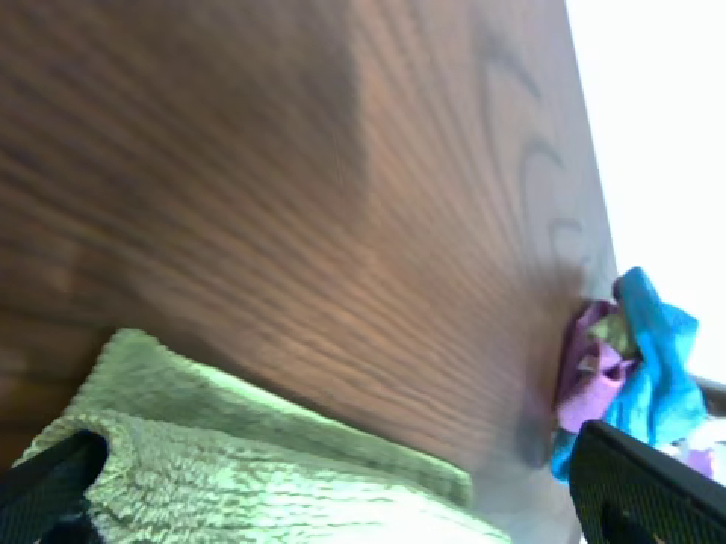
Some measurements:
Input: Which direction and how far sideways to align the fingertips with the cloth seen at (233, 469)? Measure in inches.
Output: 1 inch left
Input: how about the cloth seen at (233, 469), up or down from the gripper's centerline in the gripper cam?
Output: Down
